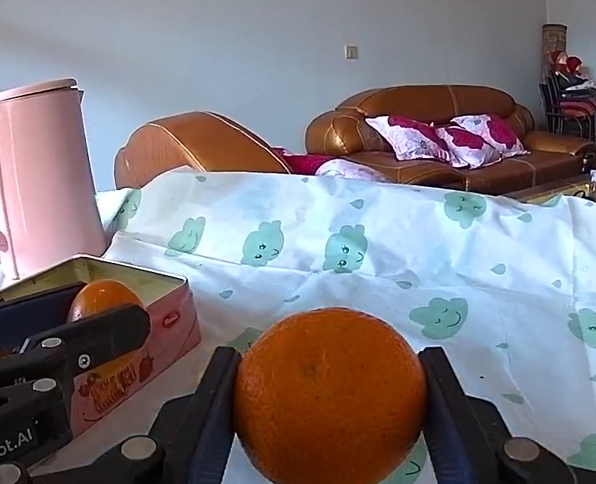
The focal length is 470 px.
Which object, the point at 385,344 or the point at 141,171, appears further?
the point at 141,171

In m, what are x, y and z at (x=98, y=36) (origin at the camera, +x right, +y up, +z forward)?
(-1.078, 1.088, 2.155)

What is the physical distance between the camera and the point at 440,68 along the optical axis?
3.31 metres

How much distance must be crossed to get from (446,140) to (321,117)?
2.617 ft

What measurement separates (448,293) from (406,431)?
0.31m

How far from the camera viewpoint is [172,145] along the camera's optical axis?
148.4cm

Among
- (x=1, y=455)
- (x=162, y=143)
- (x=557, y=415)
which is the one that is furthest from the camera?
(x=162, y=143)

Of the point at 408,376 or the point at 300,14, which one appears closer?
the point at 408,376

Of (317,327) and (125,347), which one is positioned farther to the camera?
(125,347)

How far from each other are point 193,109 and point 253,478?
2544 mm

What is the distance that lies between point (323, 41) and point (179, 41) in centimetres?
95.1

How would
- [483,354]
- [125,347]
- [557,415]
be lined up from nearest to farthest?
1. [125,347]
2. [557,415]
3. [483,354]

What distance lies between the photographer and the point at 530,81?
12.660 feet

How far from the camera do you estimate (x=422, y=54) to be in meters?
3.20

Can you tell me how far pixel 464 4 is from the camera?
3.30 metres

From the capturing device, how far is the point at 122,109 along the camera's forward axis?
2.33 metres

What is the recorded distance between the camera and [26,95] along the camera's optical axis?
1.375ft

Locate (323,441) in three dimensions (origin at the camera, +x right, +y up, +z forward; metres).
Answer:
(0.005, -0.041, 0.089)

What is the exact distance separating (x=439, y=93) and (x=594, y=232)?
300.0cm

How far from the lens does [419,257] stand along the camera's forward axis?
16.91 inches

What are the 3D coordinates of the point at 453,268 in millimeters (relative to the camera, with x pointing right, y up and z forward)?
(142, -25, 412)

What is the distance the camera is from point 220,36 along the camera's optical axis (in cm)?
249.1

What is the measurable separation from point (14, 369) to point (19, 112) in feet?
1.36
